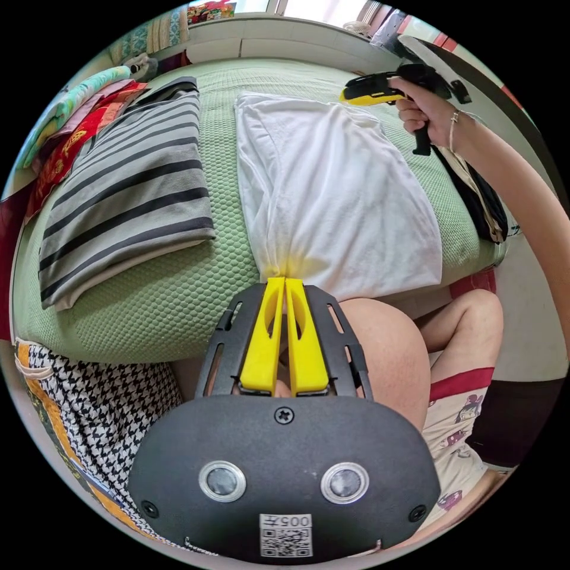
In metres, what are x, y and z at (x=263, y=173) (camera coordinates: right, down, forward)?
(-0.028, -0.134, 0.166)

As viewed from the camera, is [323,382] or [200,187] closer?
[323,382]

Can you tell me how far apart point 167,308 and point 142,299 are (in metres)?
0.032

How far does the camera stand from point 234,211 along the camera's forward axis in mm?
165

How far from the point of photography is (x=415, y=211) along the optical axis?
7.96 inches

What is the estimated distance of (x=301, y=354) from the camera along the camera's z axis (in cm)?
7.4

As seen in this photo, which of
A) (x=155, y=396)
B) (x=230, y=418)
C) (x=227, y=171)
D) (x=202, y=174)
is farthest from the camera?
(x=155, y=396)

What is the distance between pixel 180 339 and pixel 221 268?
9.2 cm

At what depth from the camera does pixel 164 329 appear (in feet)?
0.484

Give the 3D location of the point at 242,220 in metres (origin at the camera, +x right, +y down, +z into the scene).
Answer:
(-0.048, -0.073, 0.167)

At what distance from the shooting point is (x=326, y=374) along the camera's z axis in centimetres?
6.5

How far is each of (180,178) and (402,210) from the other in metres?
0.295

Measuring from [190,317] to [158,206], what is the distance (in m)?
0.120

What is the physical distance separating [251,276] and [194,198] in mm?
102

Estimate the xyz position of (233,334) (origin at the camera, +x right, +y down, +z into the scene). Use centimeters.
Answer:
(-2.7, 2.3, 7.9)

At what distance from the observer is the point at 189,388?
50.4cm

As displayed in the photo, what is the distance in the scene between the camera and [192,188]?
13.5cm

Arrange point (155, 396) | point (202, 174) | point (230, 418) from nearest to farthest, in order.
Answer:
point (230, 418), point (202, 174), point (155, 396)

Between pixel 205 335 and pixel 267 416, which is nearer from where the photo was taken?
pixel 267 416

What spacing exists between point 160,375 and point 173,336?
0.401 meters

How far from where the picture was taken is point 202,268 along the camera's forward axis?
0.506 ft

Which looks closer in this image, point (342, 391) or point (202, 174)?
point (342, 391)

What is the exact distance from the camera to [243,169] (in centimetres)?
16.2
